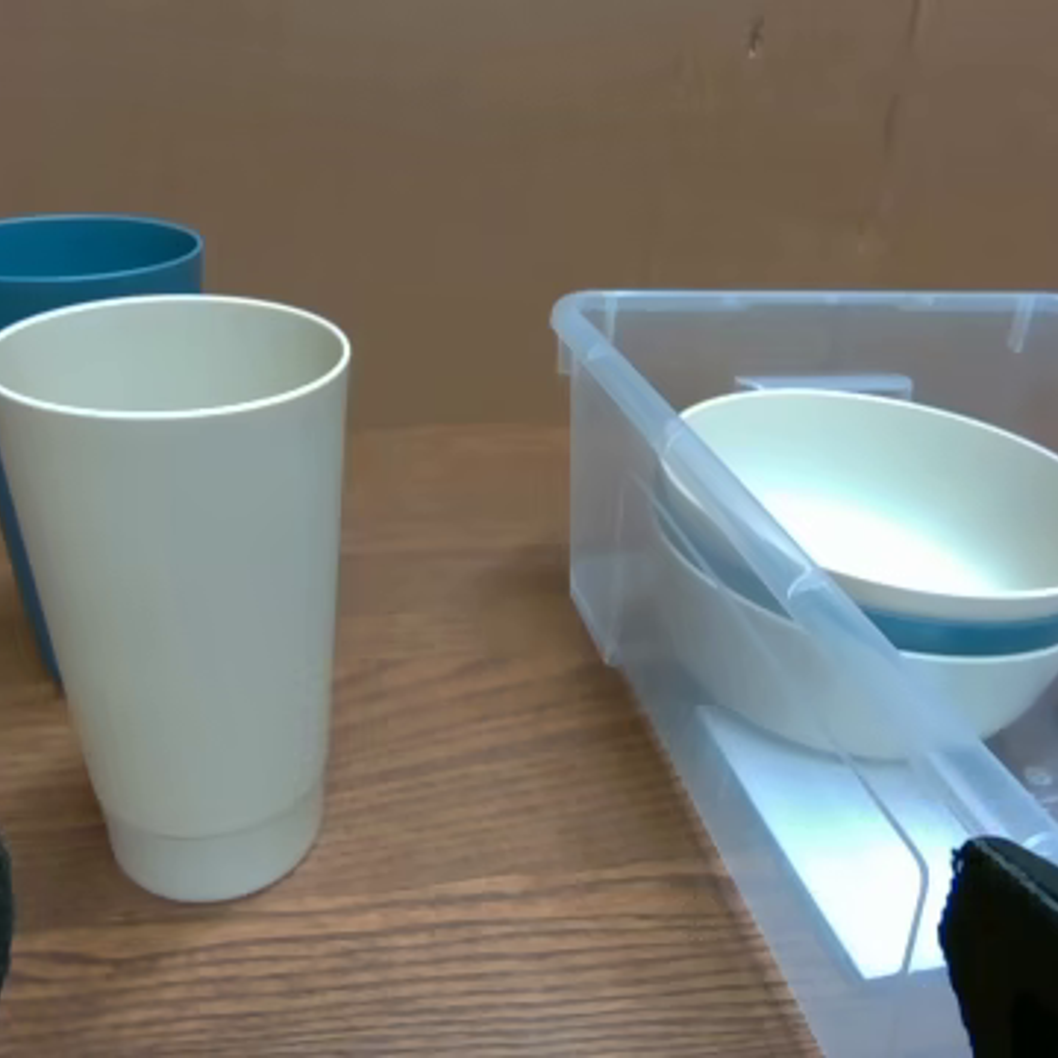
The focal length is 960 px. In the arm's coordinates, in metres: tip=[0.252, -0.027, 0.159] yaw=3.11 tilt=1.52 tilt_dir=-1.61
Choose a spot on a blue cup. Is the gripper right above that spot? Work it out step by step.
Blue cup: at (48, 251)
Where the gripper would land: below the image
Gap right in the image ≈ -0.157 m
Gap up in the image ≈ 0.282 m
Image right, in the arm's axes = (cos(yaw), sin(yaw)) = (cos(3.11), sin(3.11)) = (-1.000, 0.032)
Image up, in the arm's axes = (-sin(yaw), cos(yaw)) = (-0.032, -1.000)
Move = gap right × image right + gap up × image up = -0.157 × (-1.000, 0.032) + 0.282 × (-0.032, -1.000) = (0.148, -0.287) m
New position = tip + move = (0.252, -0.027) + (0.148, -0.287) = (0.400, -0.314) m
Length of the move = √(0.148² + (-0.287)²) = 0.323 m
Lined up (within 0.02 m)? 0.323 ≥ 0.02, so no
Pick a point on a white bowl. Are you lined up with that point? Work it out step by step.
White bowl: at (962, 527)
Where the gripper would land: below the image
Gap right in the image ≈ 0.209 m
Gap up in the image ≈ 0.286 m
Image right, in the arm's axes = (cos(yaw), sin(yaw)) = (cos(3.11), sin(3.11)) = (-1.000, 0.032)
Image up, in the arm's axes = (-sin(yaw), cos(yaw)) = (-0.032, -1.000)
Move = gap right × image right + gap up × image up = 0.209 × (-1.000, 0.032) + 0.286 × (-0.032, -1.000) = (-0.218, -0.279) m
New position = tip + move = (0.252, -0.027) + (-0.218, -0.279) = (0.034, -0.306) m
Length of the move = √((-0.218)² + (-0.279)²) = 0.354 m
Lined up (within 0.02 m)? 0.354 ≥ 0.02, so no
